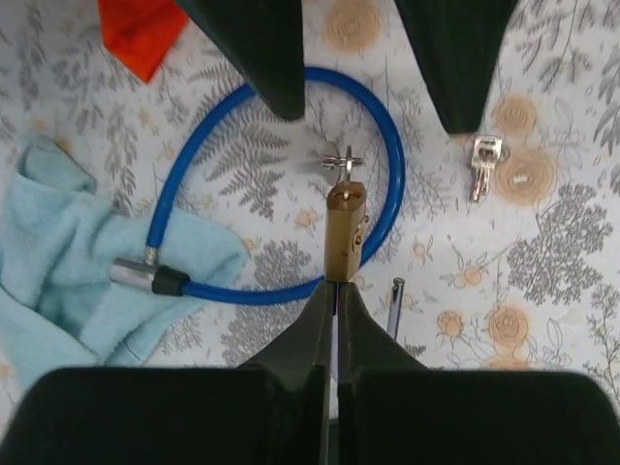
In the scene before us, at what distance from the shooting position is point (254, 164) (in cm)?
34.9

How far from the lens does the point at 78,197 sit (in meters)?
0.38

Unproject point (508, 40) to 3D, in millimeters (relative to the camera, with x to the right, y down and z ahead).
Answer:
(139, -135, 281)

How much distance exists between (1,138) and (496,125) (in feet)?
1.55

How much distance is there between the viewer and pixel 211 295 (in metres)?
0.34

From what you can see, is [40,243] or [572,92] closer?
[572,92]

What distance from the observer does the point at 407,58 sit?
0.31m

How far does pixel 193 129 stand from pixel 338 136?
0.13 meters

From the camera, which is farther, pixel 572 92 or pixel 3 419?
pixel 3 419

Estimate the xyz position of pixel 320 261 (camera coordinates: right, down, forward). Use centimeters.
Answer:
(0.9, 2.2, 32.9)

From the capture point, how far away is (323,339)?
93mm

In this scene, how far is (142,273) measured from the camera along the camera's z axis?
344 millimetres

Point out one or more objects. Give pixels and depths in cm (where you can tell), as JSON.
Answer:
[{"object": "light-blue cloth", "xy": [47, 263], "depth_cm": 35.9}, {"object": "blue cable lock", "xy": [223, 292]}, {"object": "small brass padlock", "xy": [342, 232], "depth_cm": 13.2}, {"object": "small grey key", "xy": [346, 163]}]

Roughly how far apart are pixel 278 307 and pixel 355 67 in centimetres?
19.8

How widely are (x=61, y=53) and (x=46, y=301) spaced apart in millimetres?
236

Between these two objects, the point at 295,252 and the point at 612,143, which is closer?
the point at 612,143

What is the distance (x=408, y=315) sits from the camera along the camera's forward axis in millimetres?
304

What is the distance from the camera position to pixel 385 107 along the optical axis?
1.020 ft
